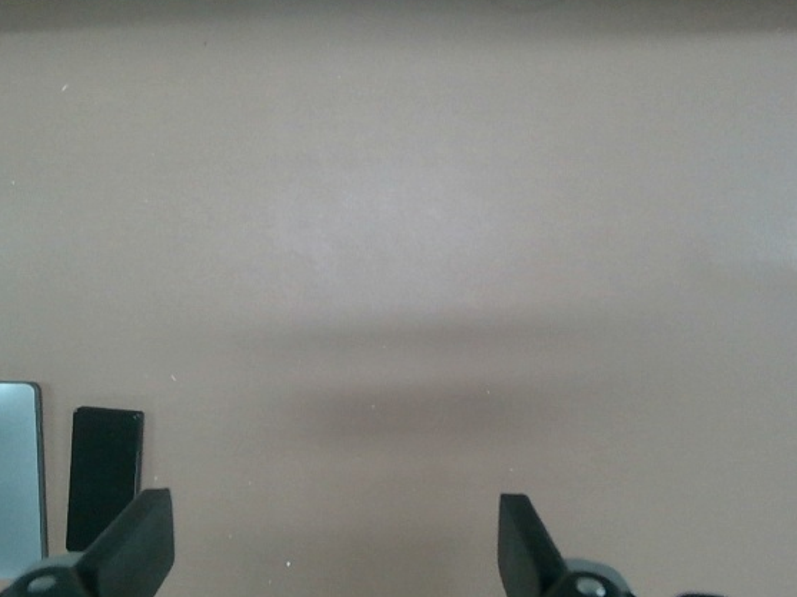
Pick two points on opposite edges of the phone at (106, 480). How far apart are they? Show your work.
True size ≈ 7.6 cm
Edges: (70, 478), (140, 482)
Size in pixels = √((140 - 70)² + (482 - 478)²) = 70 px
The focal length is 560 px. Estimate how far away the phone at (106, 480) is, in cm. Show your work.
Distance from the camera = focal length · true size / size in pixels = 560 · 7.6 / 70 = 60.8 cm
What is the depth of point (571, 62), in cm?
55.1
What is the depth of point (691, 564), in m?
0.58
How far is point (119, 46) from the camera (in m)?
0.56
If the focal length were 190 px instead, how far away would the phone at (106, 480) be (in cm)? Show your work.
Distance from the camera = focal length · true size / size in pixels = 190 · 7.6 / 70 = 20.6 cm
